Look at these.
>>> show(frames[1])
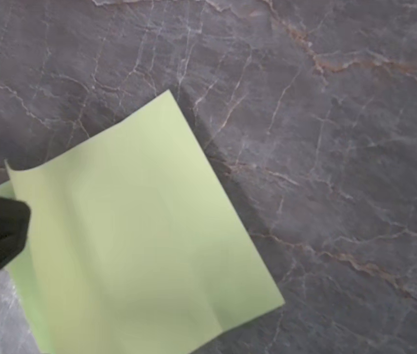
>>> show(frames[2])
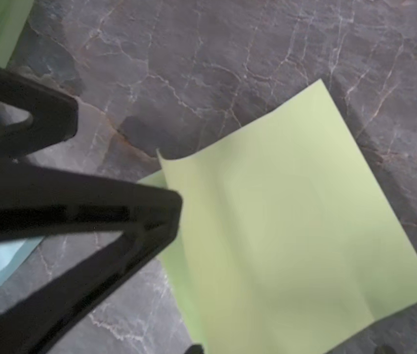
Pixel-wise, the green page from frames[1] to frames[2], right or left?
Right
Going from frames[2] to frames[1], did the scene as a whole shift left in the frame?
Yes
